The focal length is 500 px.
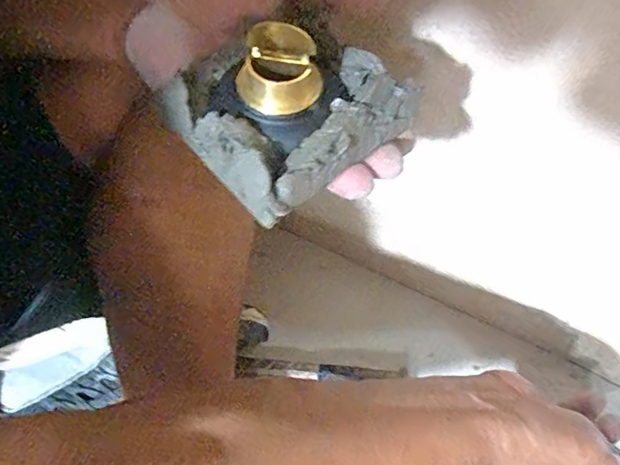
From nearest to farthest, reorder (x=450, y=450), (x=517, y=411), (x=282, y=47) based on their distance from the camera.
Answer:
(x=282, y=47)
(x=450, y=450)
(x=517, y=411)

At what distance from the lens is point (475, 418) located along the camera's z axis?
29.6 centimetres

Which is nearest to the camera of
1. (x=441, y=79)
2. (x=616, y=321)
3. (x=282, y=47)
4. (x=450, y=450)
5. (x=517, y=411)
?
(x=282, y=47)

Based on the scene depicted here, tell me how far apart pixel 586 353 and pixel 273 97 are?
1.293ft

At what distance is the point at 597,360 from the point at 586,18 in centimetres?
30.9

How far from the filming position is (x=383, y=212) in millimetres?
495

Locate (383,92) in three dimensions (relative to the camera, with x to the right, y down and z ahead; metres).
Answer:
(0.036, -0.068, 0.243)

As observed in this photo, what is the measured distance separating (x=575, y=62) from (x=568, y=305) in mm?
217

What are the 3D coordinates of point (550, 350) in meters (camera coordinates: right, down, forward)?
(0.226, 0.111, 0.482)

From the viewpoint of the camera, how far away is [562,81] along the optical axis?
32.1 cm

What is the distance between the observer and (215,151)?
236 mm

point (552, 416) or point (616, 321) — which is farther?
point (616, 321)

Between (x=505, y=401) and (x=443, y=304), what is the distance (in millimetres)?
219

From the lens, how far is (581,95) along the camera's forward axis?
0.321 metres

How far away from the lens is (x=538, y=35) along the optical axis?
0.312m

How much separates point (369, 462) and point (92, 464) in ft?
0.420

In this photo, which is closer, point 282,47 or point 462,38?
point 282,47

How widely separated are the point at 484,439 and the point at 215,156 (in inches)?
8.46

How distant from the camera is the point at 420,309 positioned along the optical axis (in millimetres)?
535

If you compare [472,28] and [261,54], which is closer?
[261,54]

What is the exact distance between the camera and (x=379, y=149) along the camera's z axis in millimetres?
241

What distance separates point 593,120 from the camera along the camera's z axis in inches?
12.85

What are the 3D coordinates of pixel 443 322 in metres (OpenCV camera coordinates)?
(0.137, 0.092, 0.523)
